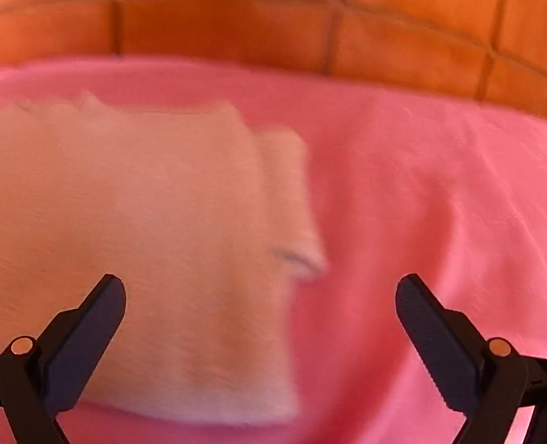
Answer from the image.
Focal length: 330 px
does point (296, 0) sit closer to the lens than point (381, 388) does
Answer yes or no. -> No
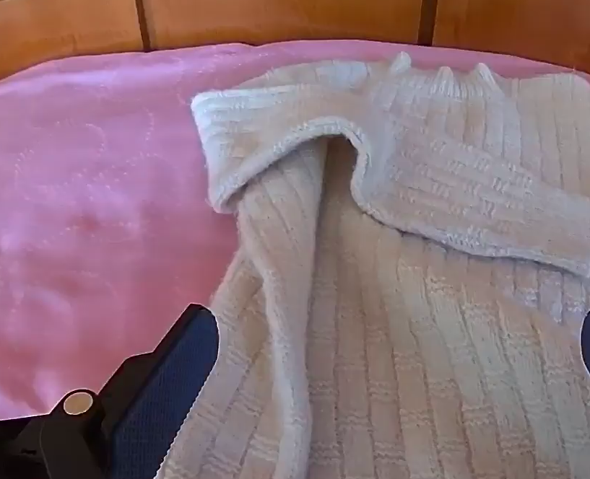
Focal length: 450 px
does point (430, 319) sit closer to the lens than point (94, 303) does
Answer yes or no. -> Yes
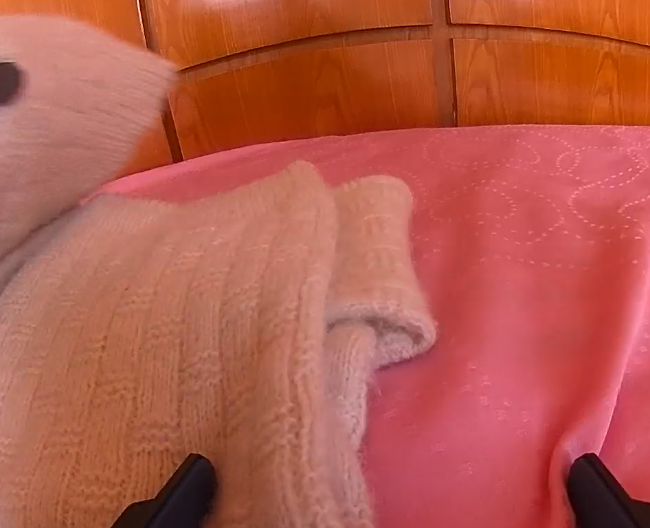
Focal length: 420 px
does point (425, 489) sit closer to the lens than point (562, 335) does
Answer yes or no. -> Yes
